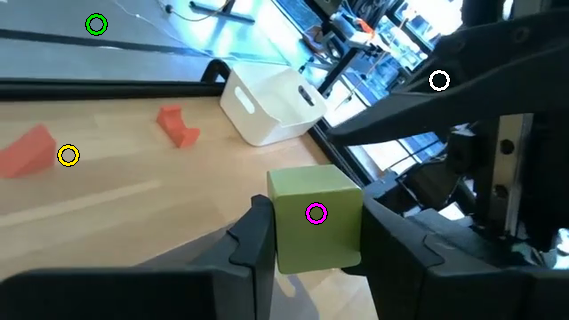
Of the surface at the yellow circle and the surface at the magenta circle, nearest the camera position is the surface at the magenta circle.
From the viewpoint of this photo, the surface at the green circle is 1.863 m away.
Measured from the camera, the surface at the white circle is 0.136 m away.
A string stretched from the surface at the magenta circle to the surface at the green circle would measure 2.360 m.
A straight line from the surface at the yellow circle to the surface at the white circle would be 0.396 m long.
